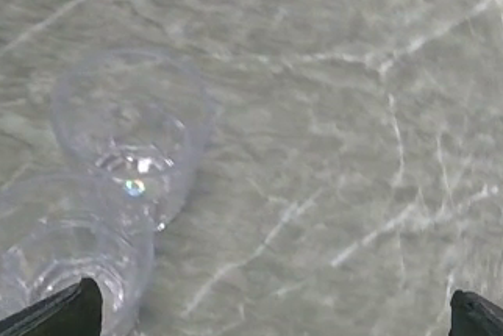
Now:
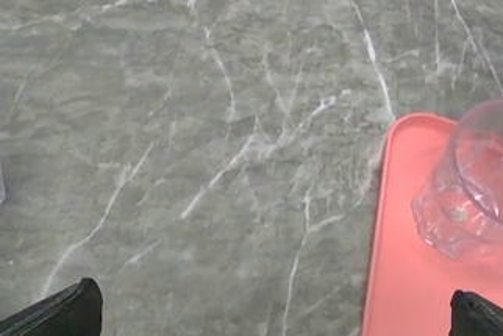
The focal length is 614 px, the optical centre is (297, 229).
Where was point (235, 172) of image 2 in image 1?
[389, 235]
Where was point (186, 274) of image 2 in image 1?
[324, 318]
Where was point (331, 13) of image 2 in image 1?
out of view
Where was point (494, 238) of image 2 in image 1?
out of view
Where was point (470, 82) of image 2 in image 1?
out of view
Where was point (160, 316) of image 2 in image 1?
out of view
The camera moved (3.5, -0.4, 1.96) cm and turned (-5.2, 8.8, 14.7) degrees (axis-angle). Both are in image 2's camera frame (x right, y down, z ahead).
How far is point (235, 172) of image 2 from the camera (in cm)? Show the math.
Match in image 1: (389, 235)
Lens distortion: small
With the camera's turn undone = (389, 235) rotated by (5.2, -8.8, -14.7) degrees = (287, 168)
Shift in x = 287 - 235 = 52 px
Pixels from centre = 287 - 297 = -10 px
Depth = (focal length * move right - pixels from centre * move ahead) / shift = (614 * 3.5 - (-10) * 1.96) / 52 = (2149 - (-19.6)) / 52 = 2168.6 / 52 = 41.7 cm
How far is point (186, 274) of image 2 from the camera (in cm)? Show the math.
Match in image 1: (324, 318)
Lens distortion: small
With the camera's turn undone = (324, 318) rotated by (5.2, -8.8, -14.7) degrees = (245, 265)
Shift in x = 245 - 186 = 59 px
Pixels from centre = 245 - 297 = -52 px
Depth = (focal length * move right - pixels from centre * move ahead) / shift = (614 * 3.5 - (-52) * 1.96) / 59 = (2149 - (-101.92)) / 59 = 2250.92 / 59 = 38.2 cm
